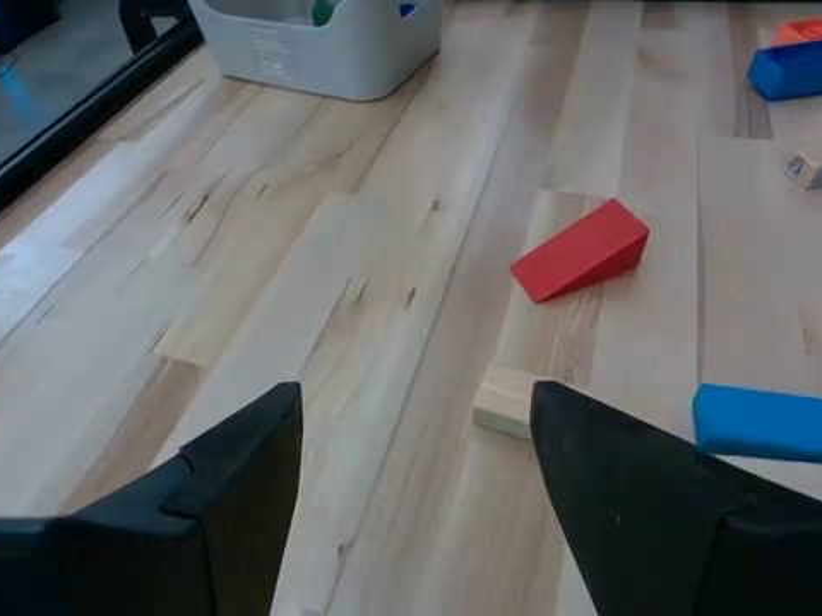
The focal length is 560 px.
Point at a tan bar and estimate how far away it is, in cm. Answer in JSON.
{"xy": [504, 406], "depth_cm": 22.8}
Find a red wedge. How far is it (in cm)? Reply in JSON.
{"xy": [577, 252], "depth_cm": 28.2}
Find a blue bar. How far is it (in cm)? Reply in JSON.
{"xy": [795, 426], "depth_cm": 20.7}
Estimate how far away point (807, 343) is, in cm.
24.7
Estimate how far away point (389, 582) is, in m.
0.202
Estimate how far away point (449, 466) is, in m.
0.229
